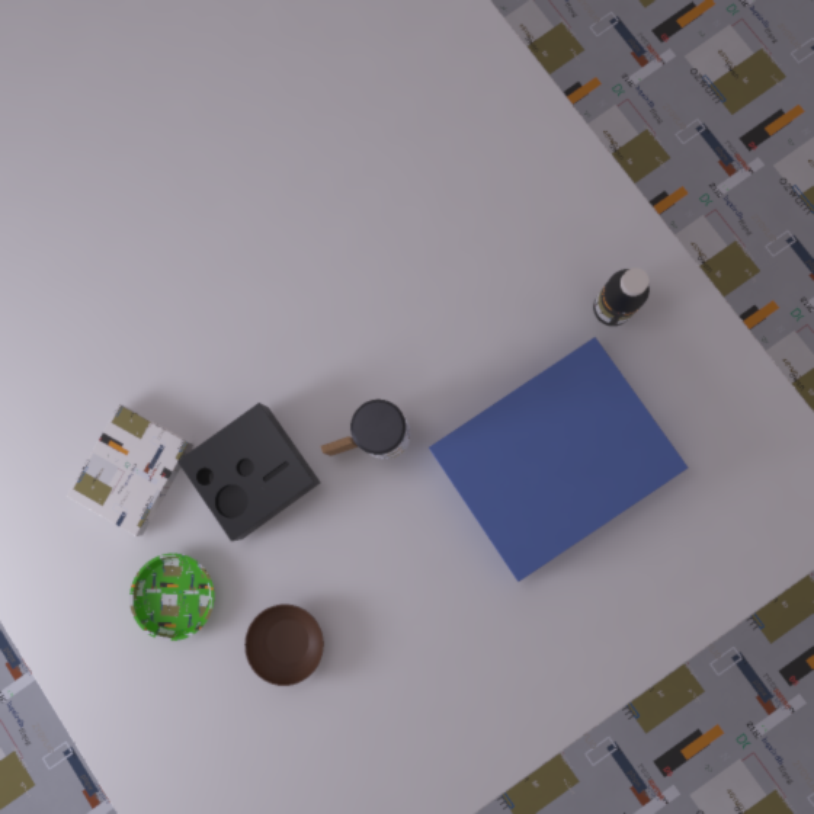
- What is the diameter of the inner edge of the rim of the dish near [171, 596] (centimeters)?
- About 10.3 centimeters
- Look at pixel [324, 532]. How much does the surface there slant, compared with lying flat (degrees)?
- About 0°
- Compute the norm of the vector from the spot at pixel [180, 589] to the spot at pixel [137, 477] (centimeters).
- About 15.7 centimeters
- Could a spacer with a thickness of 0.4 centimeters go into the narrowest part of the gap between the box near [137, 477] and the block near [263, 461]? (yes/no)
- Yes
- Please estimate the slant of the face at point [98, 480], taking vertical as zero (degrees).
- About 90°
